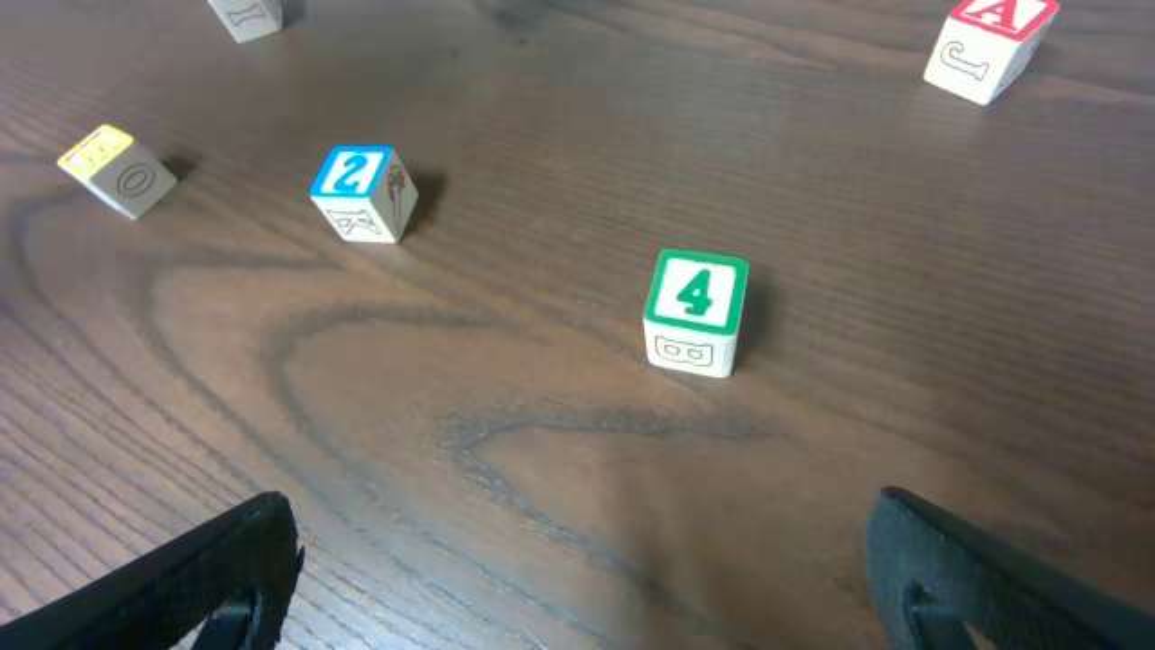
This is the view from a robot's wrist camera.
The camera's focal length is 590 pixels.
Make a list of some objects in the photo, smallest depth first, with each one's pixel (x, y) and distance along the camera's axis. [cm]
white block: [695, 298]; 18.7 cm
white block: [982, 46]; 23.1 cm
white block: [367, 194]; 23.5 cm
white block: [109, 163]; 28.0 cm

